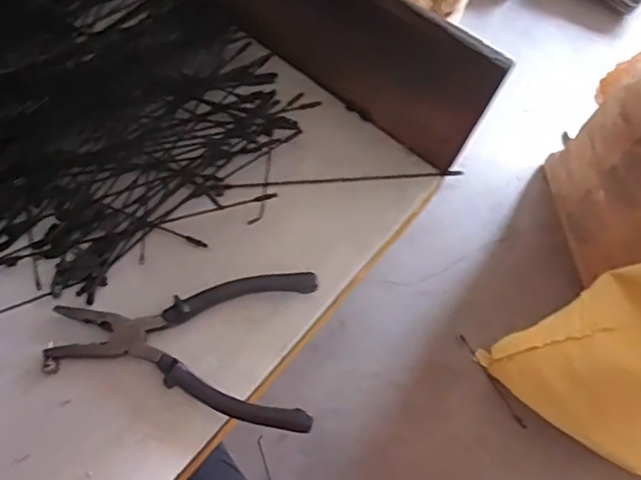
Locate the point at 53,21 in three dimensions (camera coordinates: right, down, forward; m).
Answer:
(-0.230, -0.189, 0.488)

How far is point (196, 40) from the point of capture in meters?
0.475

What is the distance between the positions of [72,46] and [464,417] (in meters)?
0.976

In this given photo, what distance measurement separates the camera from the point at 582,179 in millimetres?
1219

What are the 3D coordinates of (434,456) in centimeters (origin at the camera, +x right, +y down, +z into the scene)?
(21.3, 40.7, 110.5)

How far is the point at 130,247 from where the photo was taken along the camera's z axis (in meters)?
0.406

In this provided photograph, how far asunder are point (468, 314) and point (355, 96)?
860 mm

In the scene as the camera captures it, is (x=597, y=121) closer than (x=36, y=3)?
No

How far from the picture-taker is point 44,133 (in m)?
0.412

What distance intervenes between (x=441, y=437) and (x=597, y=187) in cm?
56.3

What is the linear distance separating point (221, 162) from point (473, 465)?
2.952 ft

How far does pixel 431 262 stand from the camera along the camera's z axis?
1247 mm

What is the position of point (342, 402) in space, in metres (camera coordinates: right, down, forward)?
(0.041, 0.309, 1.110)

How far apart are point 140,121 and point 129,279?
0.125 metres

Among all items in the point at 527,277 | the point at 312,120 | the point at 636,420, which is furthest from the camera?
the point at 527,277

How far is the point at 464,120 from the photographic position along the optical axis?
421 mm

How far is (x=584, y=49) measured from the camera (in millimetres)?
1671

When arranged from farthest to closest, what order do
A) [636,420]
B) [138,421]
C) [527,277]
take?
[527,277], [636,420], [138,421]

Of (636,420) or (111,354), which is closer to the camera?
(111,354)

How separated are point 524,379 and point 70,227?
90.4 centimetres

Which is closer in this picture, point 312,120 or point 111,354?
point 111,354

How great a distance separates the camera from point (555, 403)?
3.263 ft

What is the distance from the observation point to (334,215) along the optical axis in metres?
0.437
